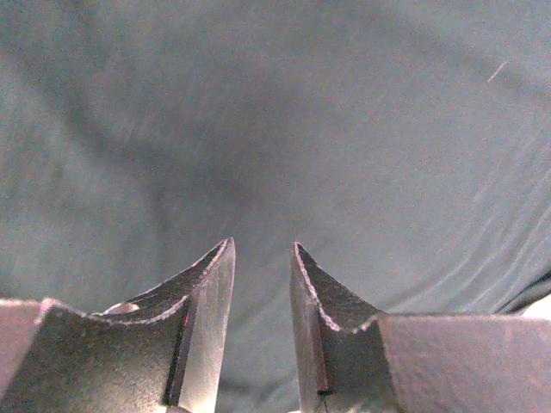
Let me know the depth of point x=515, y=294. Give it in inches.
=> 18 inches.
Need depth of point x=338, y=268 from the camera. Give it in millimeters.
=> 304 millimeters.
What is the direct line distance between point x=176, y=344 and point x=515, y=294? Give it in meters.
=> 0.53 meters.
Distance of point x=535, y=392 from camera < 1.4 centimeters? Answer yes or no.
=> No.
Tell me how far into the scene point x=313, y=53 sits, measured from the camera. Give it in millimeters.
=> 214 millimeters.
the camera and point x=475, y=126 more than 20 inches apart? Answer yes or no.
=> No.
